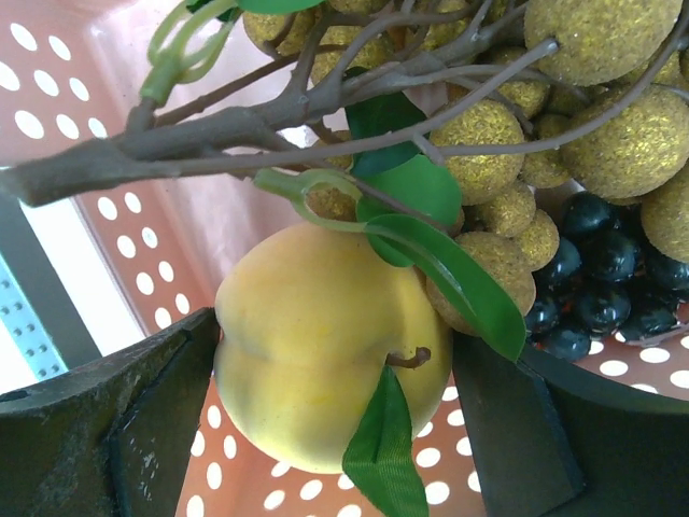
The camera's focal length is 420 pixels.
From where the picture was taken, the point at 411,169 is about 96 millimeters away.
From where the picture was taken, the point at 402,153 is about 94 millimeters away.
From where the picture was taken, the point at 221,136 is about 74 millimeters away.
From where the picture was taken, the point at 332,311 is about 106 millimeters away.
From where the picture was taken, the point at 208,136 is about 74 millimeters away.
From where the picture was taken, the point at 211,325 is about 143 millimeters away.
